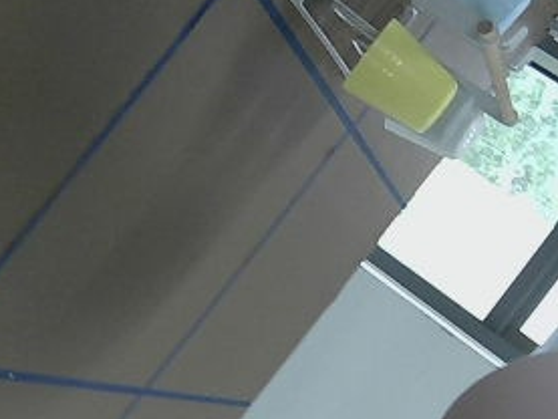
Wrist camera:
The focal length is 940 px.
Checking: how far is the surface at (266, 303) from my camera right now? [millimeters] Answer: 1250 millimeters
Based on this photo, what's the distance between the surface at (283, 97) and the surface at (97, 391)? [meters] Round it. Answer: 0.37 meters
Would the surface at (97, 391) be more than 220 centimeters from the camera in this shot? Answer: no
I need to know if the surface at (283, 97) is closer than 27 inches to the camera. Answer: no
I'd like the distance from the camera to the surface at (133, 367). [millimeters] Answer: 1043 millimeters
